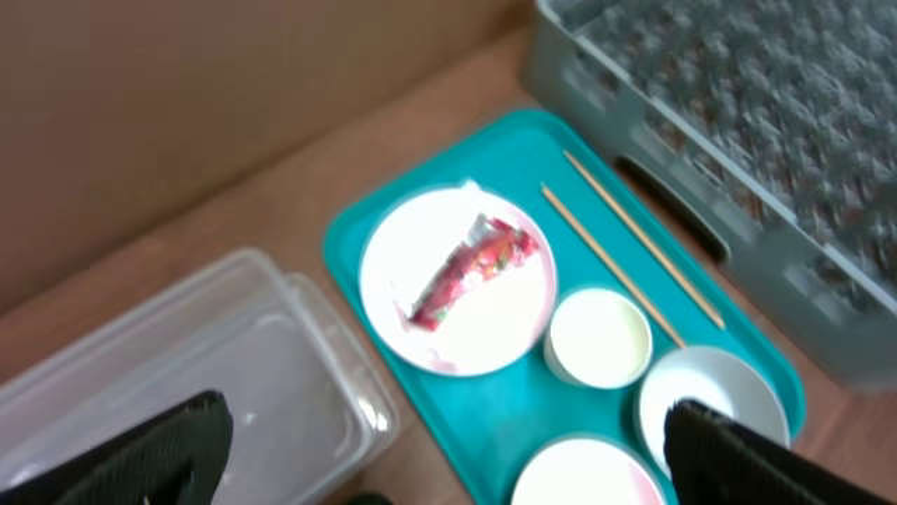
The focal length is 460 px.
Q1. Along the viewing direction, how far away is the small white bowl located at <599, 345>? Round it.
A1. 35 cm

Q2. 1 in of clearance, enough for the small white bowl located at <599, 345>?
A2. Nope

